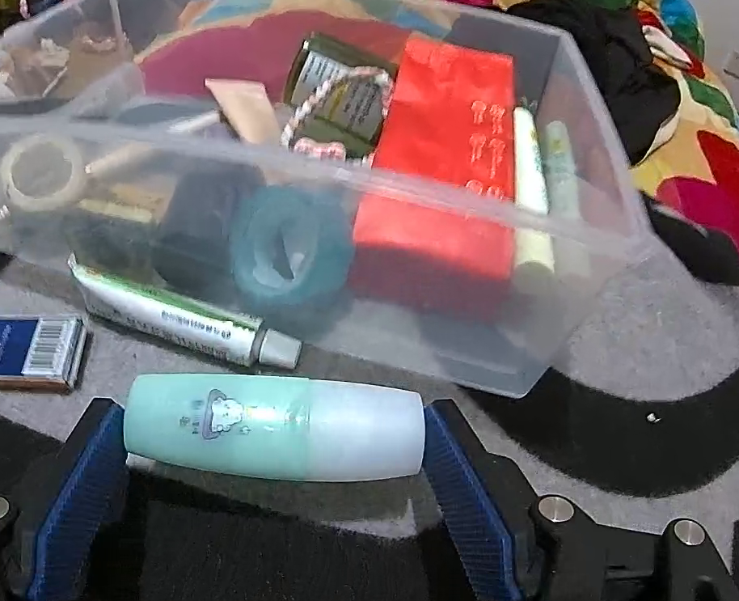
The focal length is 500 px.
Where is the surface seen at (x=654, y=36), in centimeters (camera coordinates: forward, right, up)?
(58.2, 44.8, 37.4)

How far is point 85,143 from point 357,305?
8.8 cm

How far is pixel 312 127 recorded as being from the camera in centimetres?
22.1

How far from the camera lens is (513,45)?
0.698ft

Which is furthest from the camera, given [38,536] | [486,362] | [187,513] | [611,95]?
[611,95]

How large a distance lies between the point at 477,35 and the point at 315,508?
0.695 feet

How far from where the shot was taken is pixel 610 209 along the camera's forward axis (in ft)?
0.415

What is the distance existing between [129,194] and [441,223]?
8.5 cm

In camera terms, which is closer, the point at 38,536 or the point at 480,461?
the point at 38,536

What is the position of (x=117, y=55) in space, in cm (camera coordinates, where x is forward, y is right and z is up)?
(24.6, -14.5, 14.9)

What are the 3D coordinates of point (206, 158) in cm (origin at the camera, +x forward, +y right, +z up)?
(11.0, -3.8, 3.4)

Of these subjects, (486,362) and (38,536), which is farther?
(486,362)

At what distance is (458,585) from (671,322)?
0.457 ft

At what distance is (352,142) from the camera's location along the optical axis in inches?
8.86

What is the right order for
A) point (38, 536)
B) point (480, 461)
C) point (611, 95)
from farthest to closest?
1. point (611, 95)
2. point (480, 461)
3. point (38, 536)

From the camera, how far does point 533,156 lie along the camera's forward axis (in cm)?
19.3

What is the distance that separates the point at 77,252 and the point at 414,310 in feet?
0.390

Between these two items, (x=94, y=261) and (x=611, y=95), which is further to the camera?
(x=611, y=95)

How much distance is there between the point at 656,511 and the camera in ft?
0.447

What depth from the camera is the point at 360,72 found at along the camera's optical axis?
200 millimetres

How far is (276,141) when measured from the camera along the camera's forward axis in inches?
8.49

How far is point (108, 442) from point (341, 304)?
0.074 m

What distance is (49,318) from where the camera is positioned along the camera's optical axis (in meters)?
0.148
